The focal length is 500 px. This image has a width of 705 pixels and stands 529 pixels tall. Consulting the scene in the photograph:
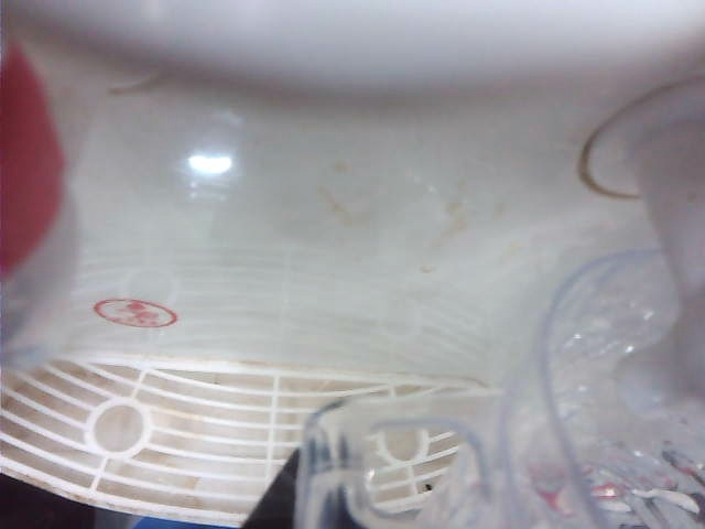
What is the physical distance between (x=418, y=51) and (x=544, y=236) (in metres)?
0.063

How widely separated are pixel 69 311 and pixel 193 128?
0.110 metres

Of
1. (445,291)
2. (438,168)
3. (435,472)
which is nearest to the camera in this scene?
(438,168)

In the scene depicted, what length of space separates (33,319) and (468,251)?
0.487 feet

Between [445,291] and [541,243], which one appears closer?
[541,243]

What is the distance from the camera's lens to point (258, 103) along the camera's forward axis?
86mm

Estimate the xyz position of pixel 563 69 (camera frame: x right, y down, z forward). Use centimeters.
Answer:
(3.2, -3.1, 8.0)

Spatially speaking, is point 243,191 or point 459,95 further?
point 243,191

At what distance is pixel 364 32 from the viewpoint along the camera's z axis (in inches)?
2.94

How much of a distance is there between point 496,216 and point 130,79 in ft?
0.257

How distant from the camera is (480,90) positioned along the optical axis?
0.083m

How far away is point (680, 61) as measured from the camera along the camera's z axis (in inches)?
3.06

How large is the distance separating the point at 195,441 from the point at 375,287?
11.2cm

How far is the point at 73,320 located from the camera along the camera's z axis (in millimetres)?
174

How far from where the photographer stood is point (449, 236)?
0.122 metres

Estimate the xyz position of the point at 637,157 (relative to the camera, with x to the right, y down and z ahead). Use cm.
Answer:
(5.2, -2.1, 9.5)

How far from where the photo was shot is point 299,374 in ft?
0.739

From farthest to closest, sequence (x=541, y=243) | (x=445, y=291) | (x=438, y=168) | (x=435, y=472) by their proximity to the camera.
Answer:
1. (x=435, y=472)
2. (x=445, y=291)
3. (x=541, y=243)
4. (x=438, y=168)

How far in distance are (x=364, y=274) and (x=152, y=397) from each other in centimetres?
12.1

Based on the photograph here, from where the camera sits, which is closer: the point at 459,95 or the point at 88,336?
the point at 459,95

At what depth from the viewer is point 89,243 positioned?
12.9cm

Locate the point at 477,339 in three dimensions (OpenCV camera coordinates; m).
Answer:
(0.044, 0.028, 0.189)

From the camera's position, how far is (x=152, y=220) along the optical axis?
4.69 inches
